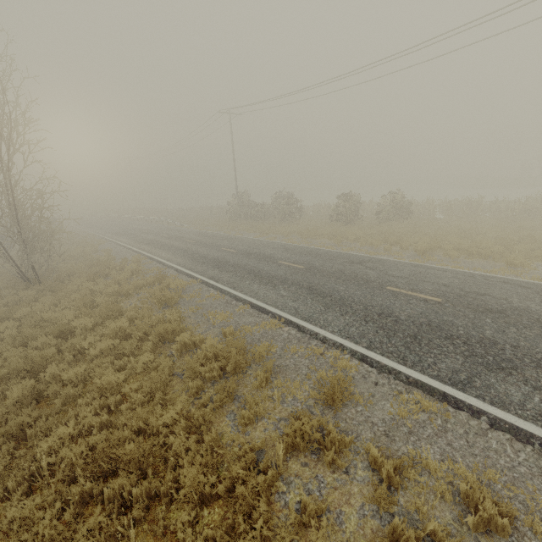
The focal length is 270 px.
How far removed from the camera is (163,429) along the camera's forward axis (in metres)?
5.02

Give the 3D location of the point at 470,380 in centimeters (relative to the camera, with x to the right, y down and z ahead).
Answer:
(392, 215, 532)

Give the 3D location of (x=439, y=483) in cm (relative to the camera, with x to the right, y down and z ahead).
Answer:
(238, 300, 382)

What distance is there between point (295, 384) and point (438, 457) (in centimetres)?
266

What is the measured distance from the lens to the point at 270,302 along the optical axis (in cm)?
965

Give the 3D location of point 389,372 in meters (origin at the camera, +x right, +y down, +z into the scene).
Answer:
(2.58, 2.21, 5.92)

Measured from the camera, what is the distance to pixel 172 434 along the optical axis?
484 centimetres

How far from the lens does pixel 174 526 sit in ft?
11.5

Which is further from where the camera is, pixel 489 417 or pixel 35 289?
pixel 35 289

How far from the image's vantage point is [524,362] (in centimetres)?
558

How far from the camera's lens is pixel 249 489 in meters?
3.72

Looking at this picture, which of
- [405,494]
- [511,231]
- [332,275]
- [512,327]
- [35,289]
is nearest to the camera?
[405,494]

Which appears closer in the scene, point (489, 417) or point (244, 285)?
point (489, 417)

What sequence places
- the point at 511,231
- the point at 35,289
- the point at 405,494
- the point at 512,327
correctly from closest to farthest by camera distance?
the point at 405,494 → the point at 512,327 → the point at 35,289 → the point at 511,231

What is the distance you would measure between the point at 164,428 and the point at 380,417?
13.0 feet

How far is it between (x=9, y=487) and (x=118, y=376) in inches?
89.5

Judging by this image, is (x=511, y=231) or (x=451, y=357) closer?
(x=451, y=357)

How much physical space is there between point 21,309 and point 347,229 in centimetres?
1892

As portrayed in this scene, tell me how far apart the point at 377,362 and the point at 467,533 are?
3.12 m

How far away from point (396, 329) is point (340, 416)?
3.19 meters

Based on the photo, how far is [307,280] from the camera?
11094mm
